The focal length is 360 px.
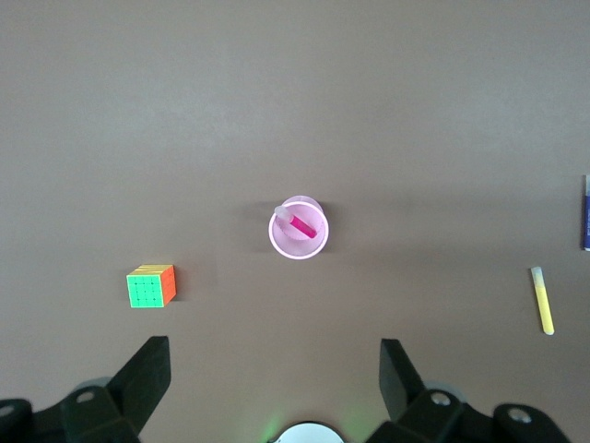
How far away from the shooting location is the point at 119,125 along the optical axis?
2.034 ft

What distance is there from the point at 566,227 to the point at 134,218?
2.521ft

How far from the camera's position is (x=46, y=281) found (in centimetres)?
68.4

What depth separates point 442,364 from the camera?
677mm

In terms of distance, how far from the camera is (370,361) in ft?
2.243

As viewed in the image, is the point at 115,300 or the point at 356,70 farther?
the point at 115,300

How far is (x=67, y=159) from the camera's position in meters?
0.636

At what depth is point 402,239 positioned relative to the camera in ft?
2.083

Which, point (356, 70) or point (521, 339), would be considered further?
point (521, 339)

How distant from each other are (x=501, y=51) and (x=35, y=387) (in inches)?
42.27

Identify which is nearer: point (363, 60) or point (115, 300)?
point (363, 60)

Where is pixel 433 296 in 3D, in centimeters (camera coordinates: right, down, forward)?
(25.0, 13.1, 65.2)

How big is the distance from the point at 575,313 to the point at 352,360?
0.415 meters

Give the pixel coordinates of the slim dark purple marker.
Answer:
[587, 214]

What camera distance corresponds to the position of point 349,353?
68.3cm

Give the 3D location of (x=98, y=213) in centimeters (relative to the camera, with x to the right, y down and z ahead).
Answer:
(-36.6, -2.2, 65.3)

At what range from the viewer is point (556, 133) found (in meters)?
0.588

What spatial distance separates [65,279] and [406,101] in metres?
0.703
